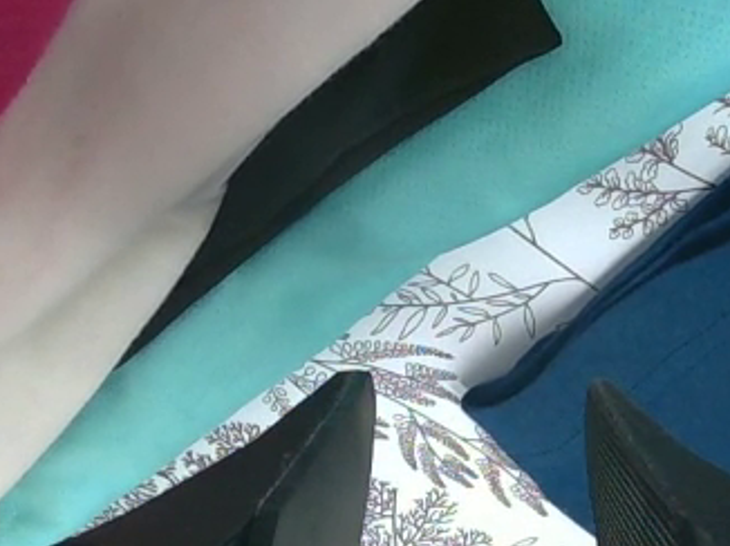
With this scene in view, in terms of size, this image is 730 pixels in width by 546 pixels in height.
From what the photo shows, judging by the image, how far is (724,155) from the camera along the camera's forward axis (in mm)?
182

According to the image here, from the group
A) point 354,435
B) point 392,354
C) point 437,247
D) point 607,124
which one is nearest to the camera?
point 354,435

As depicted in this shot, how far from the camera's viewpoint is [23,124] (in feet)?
0.497

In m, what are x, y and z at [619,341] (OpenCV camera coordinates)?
(0.058, 0.016, 0.194)

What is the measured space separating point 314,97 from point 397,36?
0.018 metres

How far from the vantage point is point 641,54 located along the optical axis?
0.491 ft

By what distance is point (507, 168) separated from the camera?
0.164m

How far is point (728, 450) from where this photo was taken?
205 mm

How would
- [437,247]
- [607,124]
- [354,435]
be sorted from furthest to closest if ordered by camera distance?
[437,247] → [607,124] → [354,435]

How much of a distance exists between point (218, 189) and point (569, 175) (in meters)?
0.065

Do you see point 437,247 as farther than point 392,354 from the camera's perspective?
No

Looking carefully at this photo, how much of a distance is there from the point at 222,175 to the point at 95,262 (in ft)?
0.092

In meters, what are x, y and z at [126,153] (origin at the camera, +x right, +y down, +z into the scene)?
(-0.038, -0.019, 0.150)

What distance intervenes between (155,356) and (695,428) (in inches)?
4.93

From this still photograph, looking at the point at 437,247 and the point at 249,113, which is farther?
the point at 437,247

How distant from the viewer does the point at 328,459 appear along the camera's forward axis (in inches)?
4.28

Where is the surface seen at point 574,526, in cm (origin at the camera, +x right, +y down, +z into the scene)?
(5.6, 6.8, 23.0)

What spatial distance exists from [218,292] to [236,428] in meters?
0.056

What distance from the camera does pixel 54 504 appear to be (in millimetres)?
222

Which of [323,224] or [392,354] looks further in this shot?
[392,354]

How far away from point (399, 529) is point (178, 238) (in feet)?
0.356

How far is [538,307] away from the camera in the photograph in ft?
0.660

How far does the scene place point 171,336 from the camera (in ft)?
0.615
